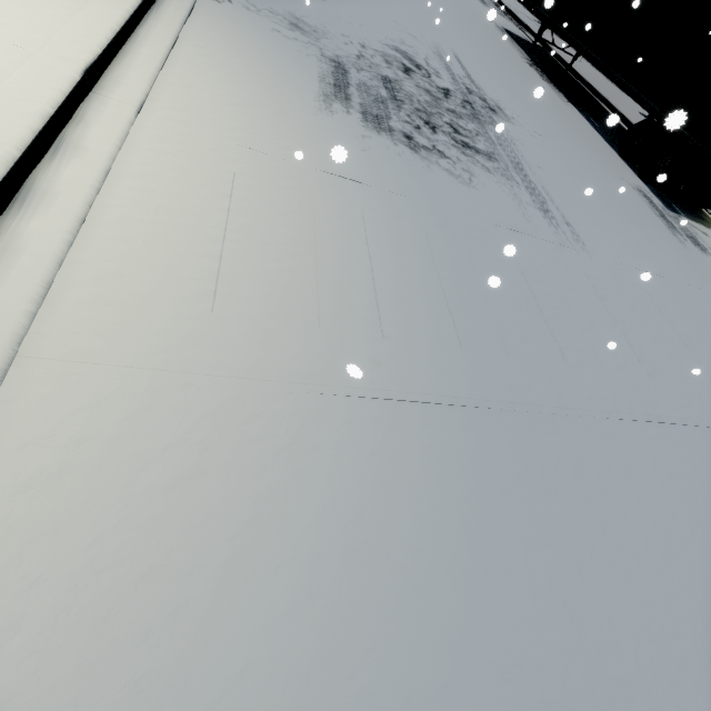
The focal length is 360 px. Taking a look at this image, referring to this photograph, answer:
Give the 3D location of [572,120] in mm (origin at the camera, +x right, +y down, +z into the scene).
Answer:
(6940, -7508, 11359)

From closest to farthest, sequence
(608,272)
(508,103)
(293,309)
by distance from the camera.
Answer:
(293,309) < (608,272) < (508,103)

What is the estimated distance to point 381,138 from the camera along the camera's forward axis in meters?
5.38

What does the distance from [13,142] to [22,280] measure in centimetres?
110

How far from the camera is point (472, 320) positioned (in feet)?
12.1

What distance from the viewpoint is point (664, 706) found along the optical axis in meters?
2.24

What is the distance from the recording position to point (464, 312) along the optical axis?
3734 mm

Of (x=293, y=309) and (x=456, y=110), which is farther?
(x=456, y=110)

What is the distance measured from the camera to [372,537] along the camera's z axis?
7.09 ft

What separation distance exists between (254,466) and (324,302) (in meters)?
1.51

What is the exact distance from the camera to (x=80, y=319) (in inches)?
88.4

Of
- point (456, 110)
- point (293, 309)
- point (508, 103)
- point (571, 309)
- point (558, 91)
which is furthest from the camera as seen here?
point (558, 91)

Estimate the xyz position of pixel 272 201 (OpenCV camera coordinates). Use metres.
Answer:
(-0.84, -1.56, 3.61)

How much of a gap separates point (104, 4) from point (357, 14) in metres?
7.37

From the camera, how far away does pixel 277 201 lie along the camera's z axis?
3.63m

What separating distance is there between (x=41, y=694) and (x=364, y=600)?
1.41 m

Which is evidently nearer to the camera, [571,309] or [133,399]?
[133,399]

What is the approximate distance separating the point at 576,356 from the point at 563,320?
1.86ft

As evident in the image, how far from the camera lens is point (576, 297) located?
4824 mm

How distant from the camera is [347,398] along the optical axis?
265 centimetres

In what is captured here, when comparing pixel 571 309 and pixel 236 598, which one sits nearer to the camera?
pixel 236 598

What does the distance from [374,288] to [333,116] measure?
3.42 meters

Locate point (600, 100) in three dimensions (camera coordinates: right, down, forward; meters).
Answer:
(10.58, -11.02, 15.36)
